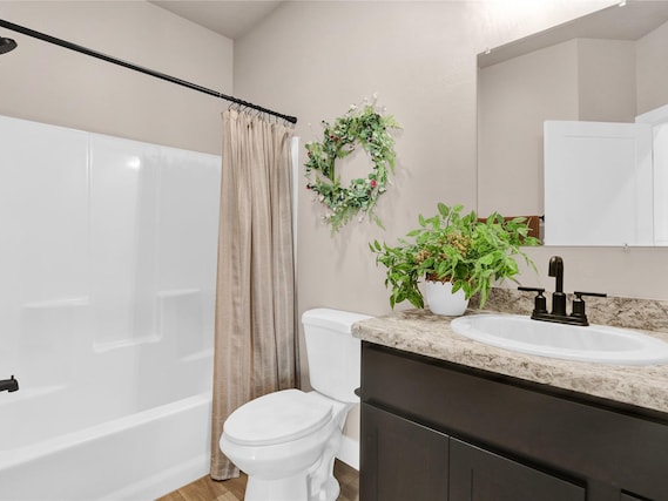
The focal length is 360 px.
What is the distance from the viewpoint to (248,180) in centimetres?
189

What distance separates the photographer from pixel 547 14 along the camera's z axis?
128 centimetres

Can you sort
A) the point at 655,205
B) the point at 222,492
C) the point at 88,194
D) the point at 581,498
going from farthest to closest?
the point at 88,194 → the point at 222,492 → the point at 655,205 → the point at 581,498

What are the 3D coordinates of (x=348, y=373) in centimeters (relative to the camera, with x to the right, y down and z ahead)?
(6, 55, 161)

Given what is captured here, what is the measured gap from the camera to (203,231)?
8.26ft

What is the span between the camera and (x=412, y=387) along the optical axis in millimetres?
963

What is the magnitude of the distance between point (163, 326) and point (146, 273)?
359 mm

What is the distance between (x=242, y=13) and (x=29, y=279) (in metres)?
2.07

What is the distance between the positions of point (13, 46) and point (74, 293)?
1.24 m

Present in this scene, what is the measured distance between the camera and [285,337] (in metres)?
2.03

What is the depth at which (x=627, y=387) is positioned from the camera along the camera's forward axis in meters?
0.65

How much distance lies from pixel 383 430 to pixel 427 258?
0.56 m

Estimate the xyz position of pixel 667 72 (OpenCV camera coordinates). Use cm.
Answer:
(97, -52, 107)

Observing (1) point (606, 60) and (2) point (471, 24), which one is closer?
(1) point (606, 60)

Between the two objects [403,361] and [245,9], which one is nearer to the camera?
[403,361]

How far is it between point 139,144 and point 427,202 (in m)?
1.77

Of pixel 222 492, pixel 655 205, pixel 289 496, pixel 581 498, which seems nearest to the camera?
pixel 581 498

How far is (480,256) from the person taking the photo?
1208 millimetres

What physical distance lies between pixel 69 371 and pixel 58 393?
0.12 metres

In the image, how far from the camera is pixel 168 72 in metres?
2.46

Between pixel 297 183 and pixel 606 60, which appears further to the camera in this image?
pixel 297 183

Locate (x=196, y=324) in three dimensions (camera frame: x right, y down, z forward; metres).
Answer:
(-0.94, 0.50, 2.47)

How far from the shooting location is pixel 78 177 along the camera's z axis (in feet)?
6.59
